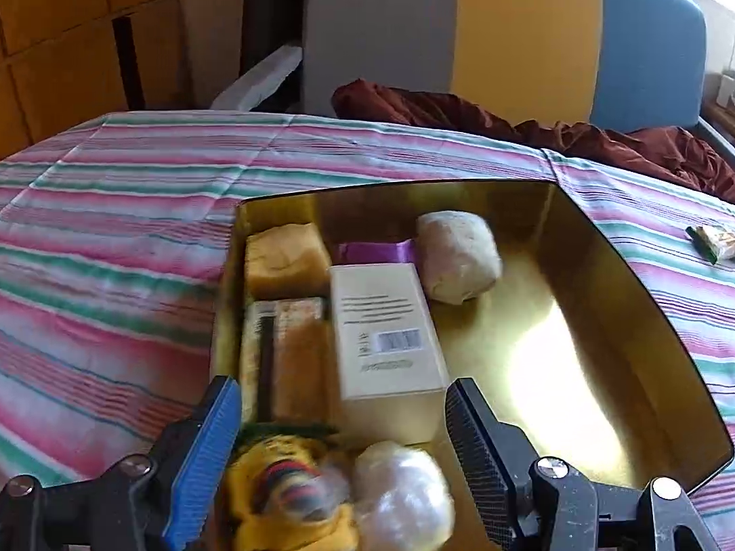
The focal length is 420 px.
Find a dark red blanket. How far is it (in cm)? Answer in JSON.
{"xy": [582, 139], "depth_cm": 48.8}
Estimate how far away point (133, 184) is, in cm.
42.9
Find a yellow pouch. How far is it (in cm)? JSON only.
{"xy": [287, 505], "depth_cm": 14.1}
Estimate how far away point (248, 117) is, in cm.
54.9
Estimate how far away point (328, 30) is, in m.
0.89
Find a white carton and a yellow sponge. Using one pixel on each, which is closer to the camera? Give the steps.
White carton: pixel (385, 336), depth ≈ 20.5 cm
Yellow sponge: pixel (285, 259), depth ≈ 28.1 cm
Compare the depths: 20.5 < 28.1
Closer: white carton
